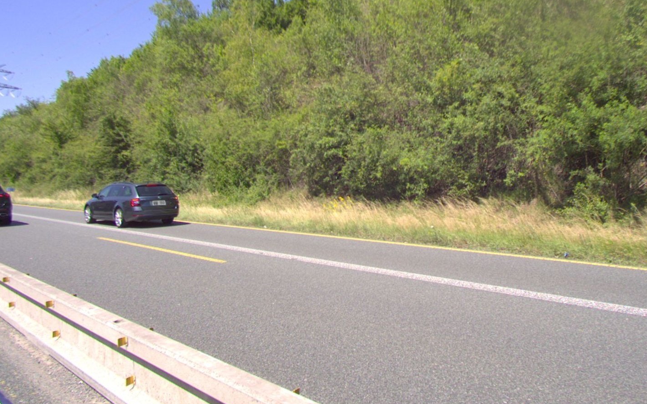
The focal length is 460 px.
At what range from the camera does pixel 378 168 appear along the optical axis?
1472 cm

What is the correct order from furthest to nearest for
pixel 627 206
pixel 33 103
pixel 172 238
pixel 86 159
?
pixel 33 103 > pixel 86 159 > pixel 172 238 > pixel 627 206

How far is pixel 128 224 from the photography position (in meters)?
14.6

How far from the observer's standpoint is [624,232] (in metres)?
8.11

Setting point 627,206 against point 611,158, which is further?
point 611,158

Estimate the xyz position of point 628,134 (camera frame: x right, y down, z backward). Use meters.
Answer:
(6.22, -1.33, -8.80)

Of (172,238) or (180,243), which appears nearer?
(180,243)

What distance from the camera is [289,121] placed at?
20904mm

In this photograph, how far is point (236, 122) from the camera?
2449cm

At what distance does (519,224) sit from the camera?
11.4 meters

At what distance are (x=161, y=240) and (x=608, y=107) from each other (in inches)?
444

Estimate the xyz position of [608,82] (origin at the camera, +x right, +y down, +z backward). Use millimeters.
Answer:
(7081, -2873, -10660)

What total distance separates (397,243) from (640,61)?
6.92 meters

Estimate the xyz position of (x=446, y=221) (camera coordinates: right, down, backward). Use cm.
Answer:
(301, 47, -1098)

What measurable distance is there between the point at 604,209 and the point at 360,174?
8099mm

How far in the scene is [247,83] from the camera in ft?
81.1

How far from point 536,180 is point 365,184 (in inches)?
233

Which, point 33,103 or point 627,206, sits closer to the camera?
point 627,206

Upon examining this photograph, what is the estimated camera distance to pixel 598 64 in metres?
10.3

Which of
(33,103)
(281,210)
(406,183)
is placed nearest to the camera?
(406,183)

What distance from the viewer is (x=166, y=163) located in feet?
86.0

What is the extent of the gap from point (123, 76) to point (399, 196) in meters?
39.7

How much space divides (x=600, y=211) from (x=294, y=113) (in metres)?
16.9
